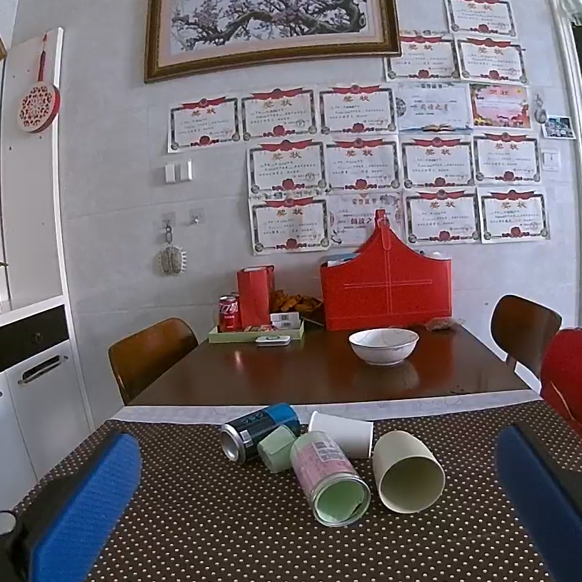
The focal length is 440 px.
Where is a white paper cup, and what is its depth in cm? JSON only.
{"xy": [343, 433], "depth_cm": 59.5}
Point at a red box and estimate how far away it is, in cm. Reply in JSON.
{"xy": [386, 286], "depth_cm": 137.9}
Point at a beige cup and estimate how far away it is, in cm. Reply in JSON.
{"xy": [410, 471], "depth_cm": 50.6}
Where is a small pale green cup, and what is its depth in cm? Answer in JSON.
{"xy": [278, 448], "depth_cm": 57.9}
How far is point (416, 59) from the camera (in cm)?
142.8
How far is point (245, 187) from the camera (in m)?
1.551
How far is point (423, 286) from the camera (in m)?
1.373
